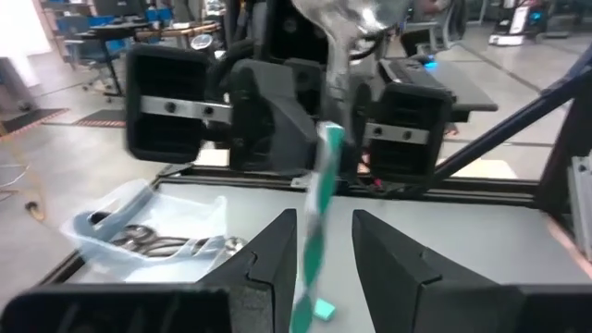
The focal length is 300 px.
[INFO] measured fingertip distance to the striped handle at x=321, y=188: 1.5 centimetres
